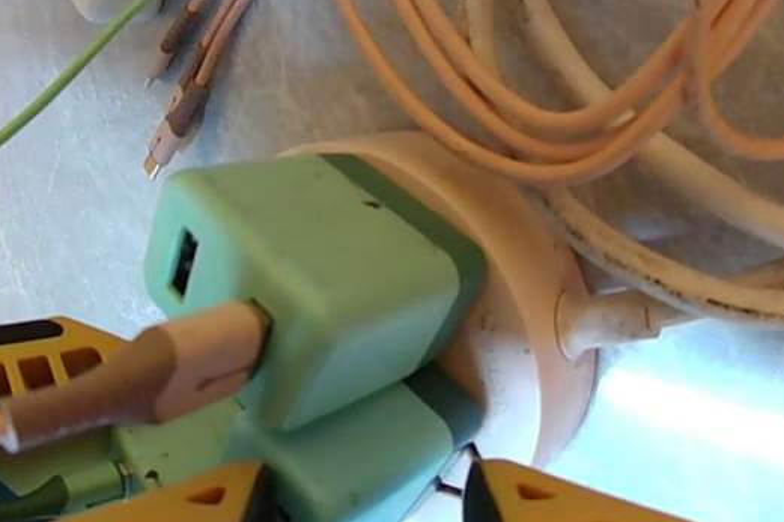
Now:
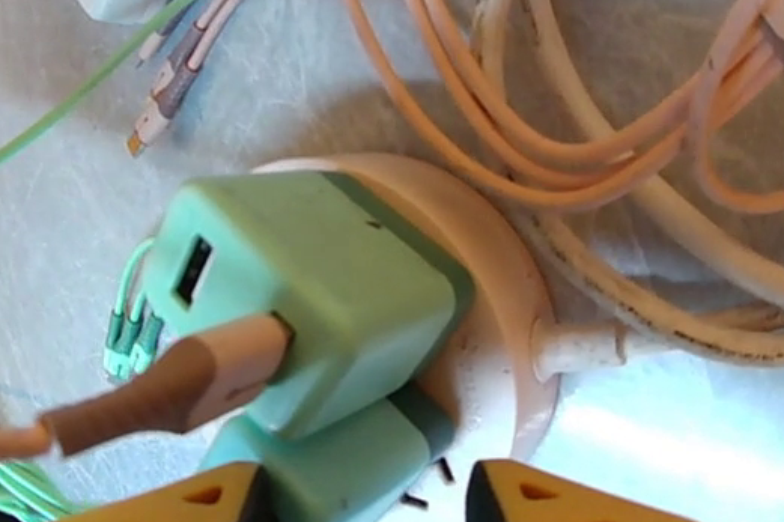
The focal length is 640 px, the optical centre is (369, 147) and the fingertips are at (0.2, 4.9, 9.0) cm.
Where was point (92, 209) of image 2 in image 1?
[105, 200]
